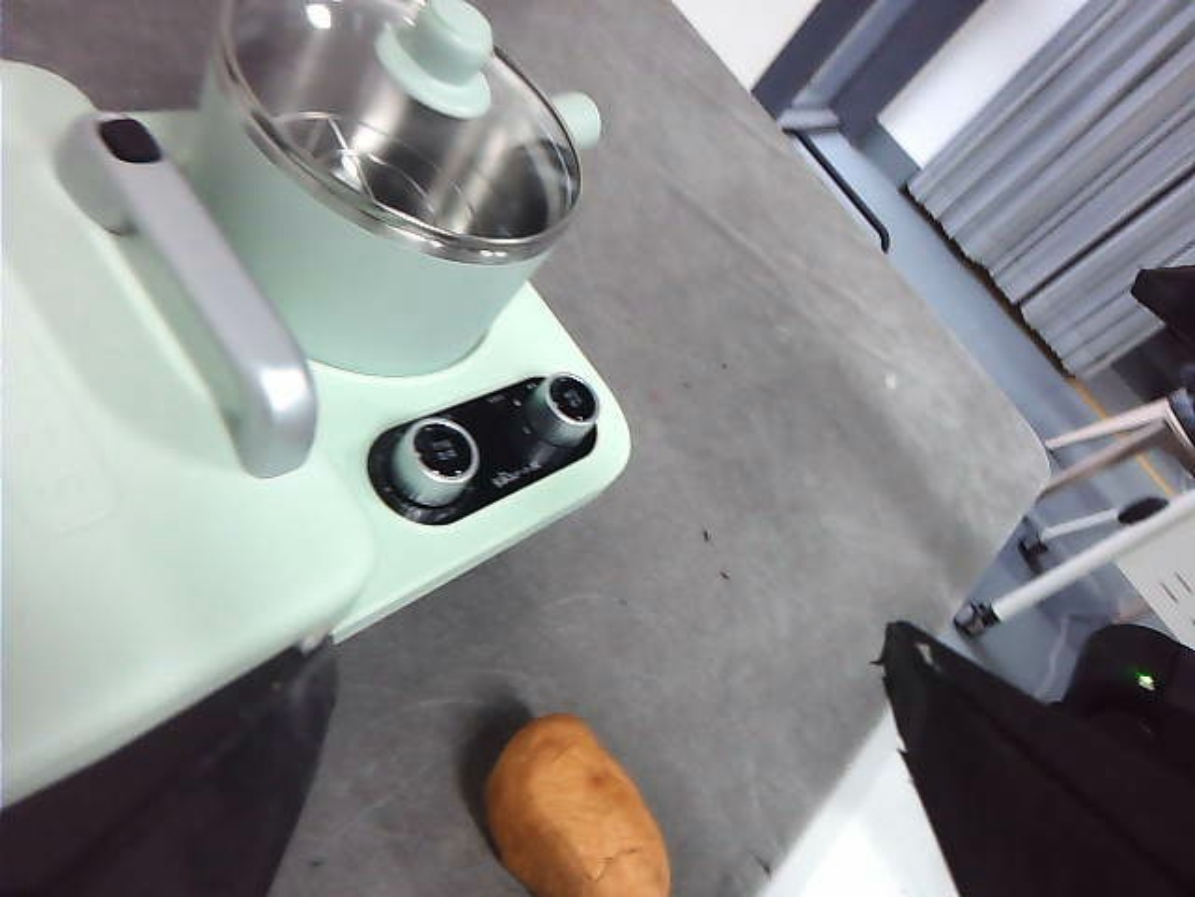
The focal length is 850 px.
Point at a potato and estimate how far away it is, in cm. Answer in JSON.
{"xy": [574, 830], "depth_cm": 33.3}
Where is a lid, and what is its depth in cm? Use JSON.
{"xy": [387, 101], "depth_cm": 34.0}
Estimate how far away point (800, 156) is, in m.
0.942
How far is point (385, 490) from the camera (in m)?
0.353
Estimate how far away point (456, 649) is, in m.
0.397
